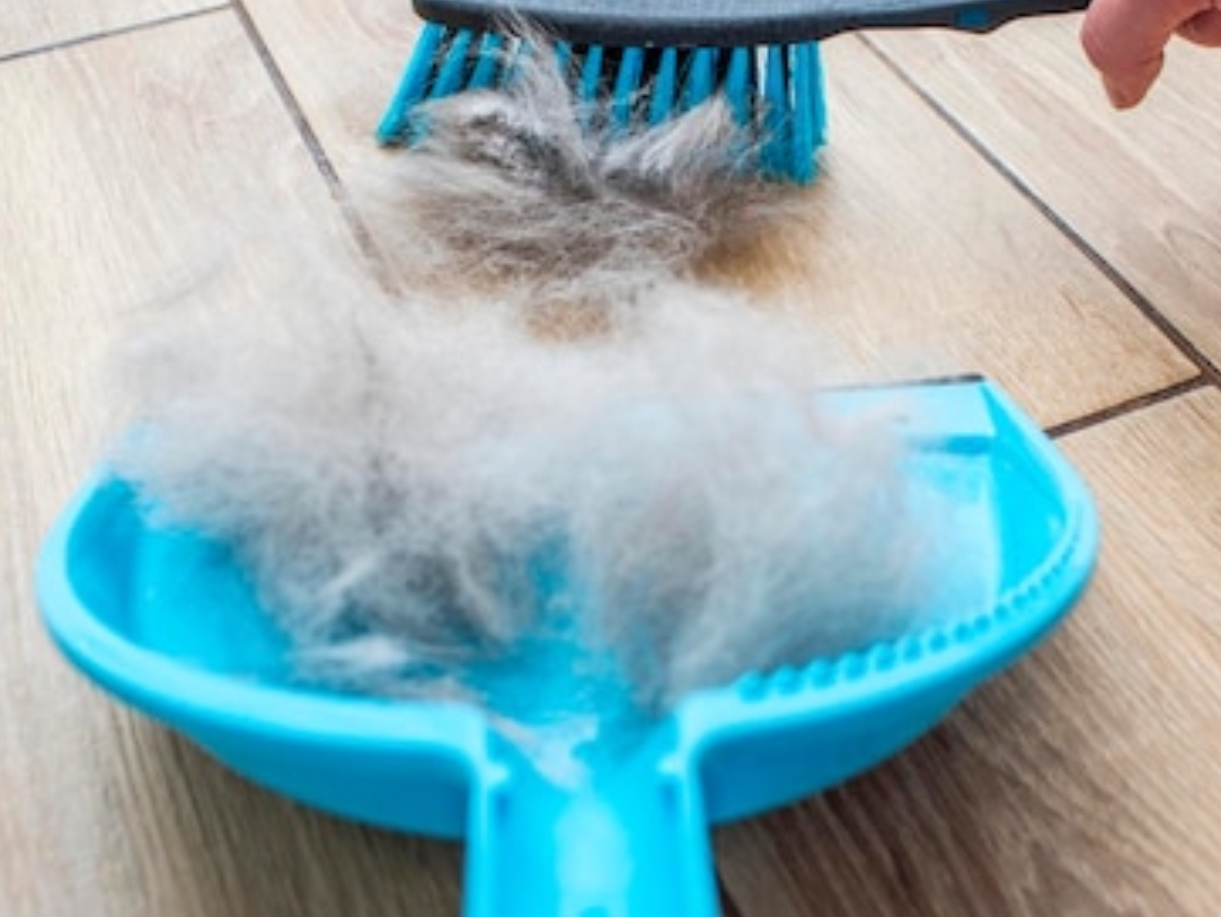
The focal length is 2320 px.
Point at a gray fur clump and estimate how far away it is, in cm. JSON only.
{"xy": [522, 485], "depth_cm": 52.1}
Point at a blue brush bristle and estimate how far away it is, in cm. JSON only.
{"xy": [637, 86], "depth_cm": 69.3}
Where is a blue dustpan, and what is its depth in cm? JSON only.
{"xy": [617, 786], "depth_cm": 49.6}
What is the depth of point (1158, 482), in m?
0.611
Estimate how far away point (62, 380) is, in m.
0.634
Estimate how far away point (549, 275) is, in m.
0.656
